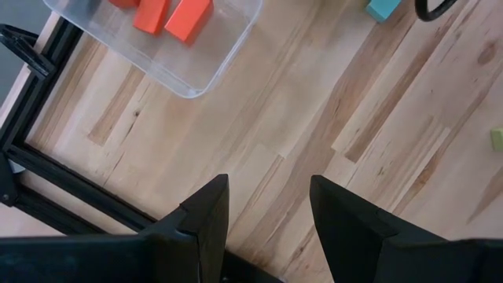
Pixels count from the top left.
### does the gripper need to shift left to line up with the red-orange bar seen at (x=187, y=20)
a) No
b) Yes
b) Yes

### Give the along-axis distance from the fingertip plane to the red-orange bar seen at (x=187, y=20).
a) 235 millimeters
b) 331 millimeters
a) 235 millimeters

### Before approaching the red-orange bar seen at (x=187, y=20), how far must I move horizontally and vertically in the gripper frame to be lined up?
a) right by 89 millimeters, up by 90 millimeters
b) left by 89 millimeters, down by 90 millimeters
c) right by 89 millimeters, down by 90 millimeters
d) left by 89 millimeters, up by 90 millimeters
d) left by 89 millimeters, up by 90 millimeters

